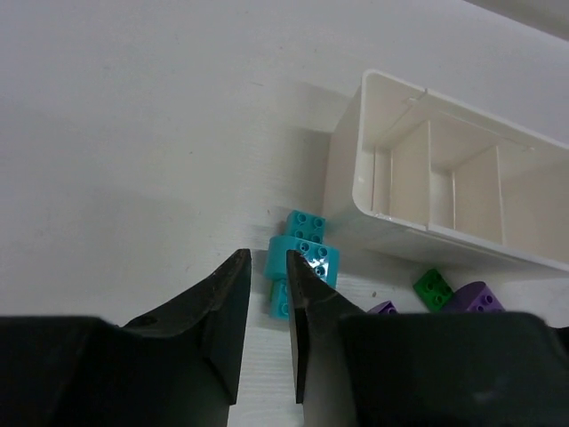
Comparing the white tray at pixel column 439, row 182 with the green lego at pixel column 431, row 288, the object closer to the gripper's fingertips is the green lego.
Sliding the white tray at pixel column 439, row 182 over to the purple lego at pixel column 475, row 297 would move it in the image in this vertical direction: down.
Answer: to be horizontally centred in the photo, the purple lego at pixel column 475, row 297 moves left.
